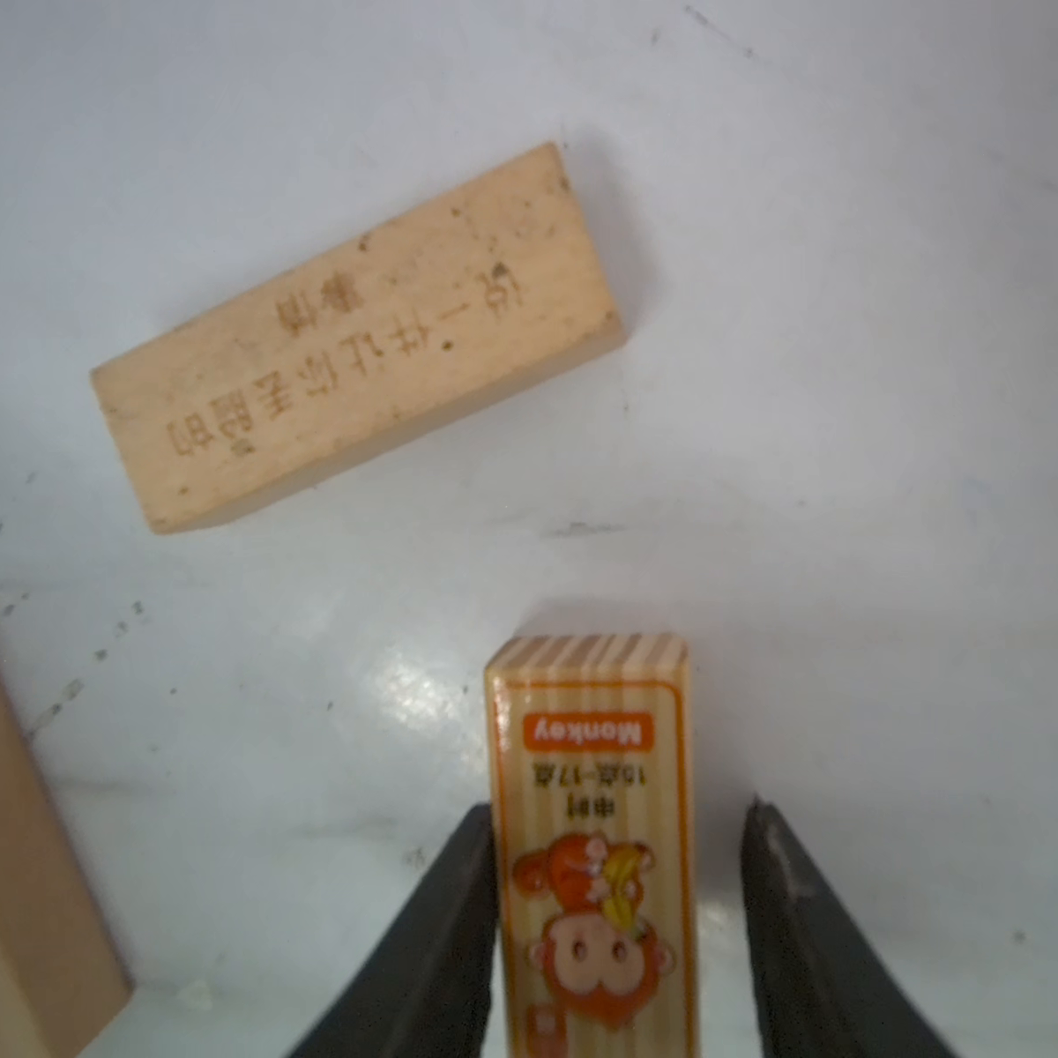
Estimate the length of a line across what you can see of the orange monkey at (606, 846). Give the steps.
Real span: about 2.7 cm
Opposite edges: (497, 848), (691, 845)
Span in pixels = sqrt((691 - 497)^2 + (848 - 845)^2) = 194 px
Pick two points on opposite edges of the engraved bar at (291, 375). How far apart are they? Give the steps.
Real span: about 7.4 cm
Opposite edges: (119, 453), (592, 240)
Span in pixels = sqrt((592 - 119)^2 + (453 - 240)^2) = 519 px
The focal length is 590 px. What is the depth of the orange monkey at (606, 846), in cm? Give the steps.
Distance from the camera = focal length * real span / span in pixels = 590 * 2.7 / 194 = 8.2 cm
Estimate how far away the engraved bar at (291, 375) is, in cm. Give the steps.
Distance from the camera = focal length * real span / span in pixels = 590 * 7.4 / 519 = 8.4 cm
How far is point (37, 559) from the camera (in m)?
0.104
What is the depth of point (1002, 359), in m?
0.088
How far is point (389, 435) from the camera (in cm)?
8.8
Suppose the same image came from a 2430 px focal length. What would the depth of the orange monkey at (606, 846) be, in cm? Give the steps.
Distance from the camera = focal length * real span / span in pixels = 2430 * 2.7 / 194 = 33.8 cm
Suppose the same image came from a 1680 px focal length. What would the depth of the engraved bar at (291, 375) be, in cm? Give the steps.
Distance from the camera = focal length * real span / span in pixels = 1680 * 7.4 / 519 = 24.0 cm
